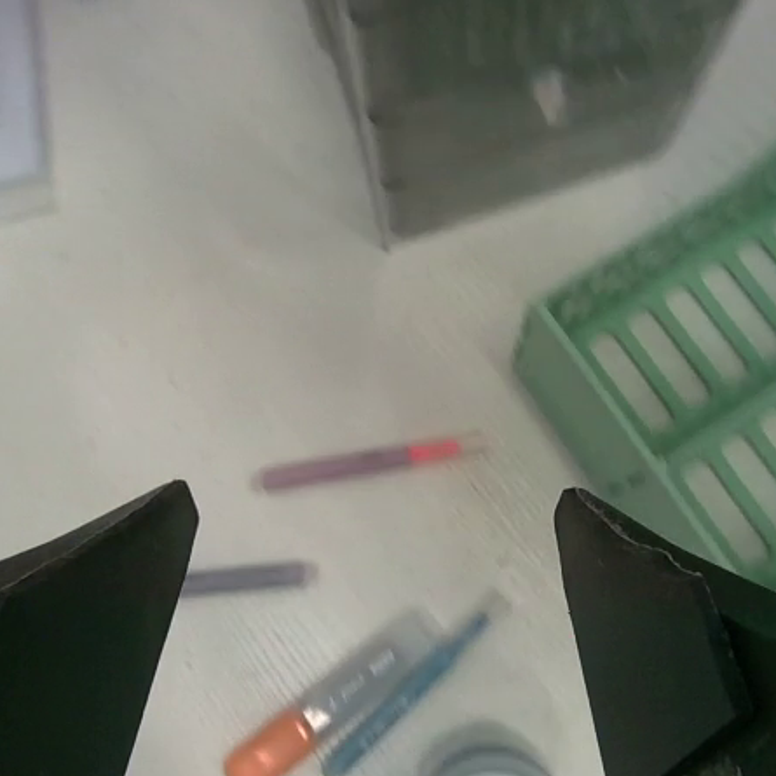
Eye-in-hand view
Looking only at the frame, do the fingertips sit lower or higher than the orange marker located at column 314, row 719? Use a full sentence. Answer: In the frame, the fingertips appear higher than the orange marker located at column 314, row 719.
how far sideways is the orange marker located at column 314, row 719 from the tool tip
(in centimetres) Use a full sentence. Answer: The arm's lateral step to align the jaws with the orange marker located at column 314, row 719 is 3.5 cm to the left.
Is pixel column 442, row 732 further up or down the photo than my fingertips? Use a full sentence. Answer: Pixel column 442, row 732 is further down in the photo.
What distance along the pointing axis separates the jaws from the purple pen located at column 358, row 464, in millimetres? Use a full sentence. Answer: Counting only the direction the gripper points, the purple pen located at column 358, row 464 is ahead of the jaw tips by 125 mm.
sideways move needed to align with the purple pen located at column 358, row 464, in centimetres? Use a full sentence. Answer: In the left-right direction, the purple pen located at column 358, row 464 is displaced from the claw by 1.7 cm to the left.
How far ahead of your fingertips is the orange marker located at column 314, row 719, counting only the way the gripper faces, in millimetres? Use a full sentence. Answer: Depth-wise, along the approach, the orange marker located at column 314, row 719 lies in front of the fingers by 15 mm.
